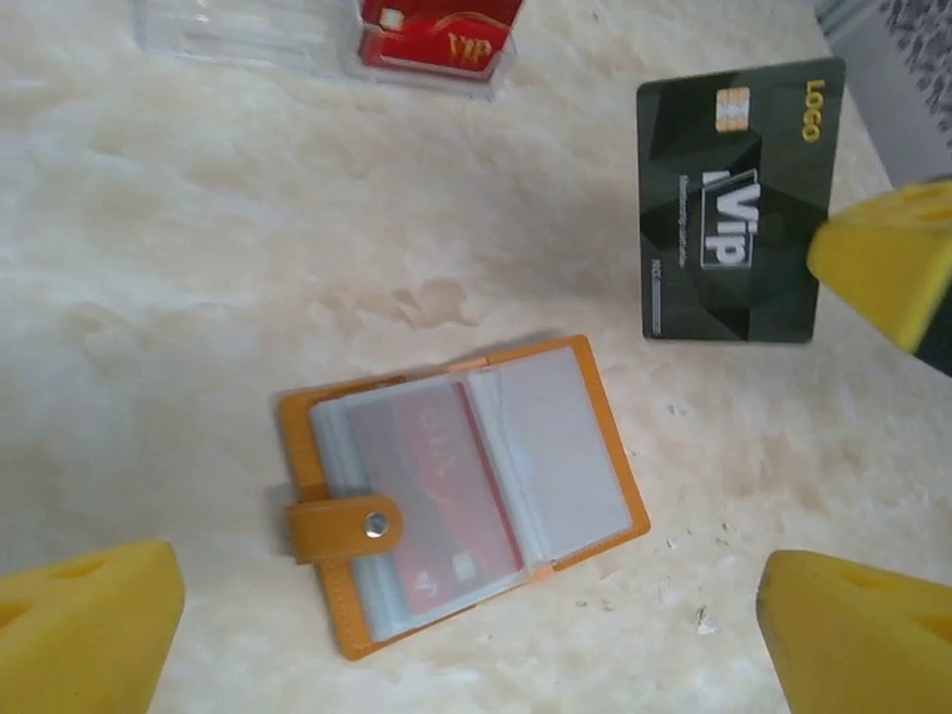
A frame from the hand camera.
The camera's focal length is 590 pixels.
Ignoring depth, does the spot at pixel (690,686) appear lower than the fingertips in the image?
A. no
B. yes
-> B
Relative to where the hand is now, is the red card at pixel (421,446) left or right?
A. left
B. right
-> A
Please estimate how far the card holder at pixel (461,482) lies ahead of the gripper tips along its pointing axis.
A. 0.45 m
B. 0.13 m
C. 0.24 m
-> B
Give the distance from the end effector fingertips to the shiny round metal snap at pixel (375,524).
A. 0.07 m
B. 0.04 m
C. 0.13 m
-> C
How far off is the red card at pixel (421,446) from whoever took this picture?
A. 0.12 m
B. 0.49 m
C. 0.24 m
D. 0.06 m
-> C
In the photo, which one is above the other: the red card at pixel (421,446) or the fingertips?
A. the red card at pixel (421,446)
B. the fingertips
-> A
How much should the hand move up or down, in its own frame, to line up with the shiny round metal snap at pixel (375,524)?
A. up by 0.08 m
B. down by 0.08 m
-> B
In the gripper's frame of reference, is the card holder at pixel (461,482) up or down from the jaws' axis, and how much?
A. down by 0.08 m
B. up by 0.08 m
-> A
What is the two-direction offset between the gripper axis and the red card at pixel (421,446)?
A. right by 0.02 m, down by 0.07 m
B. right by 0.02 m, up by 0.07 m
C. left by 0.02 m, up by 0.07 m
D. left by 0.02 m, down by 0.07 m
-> D
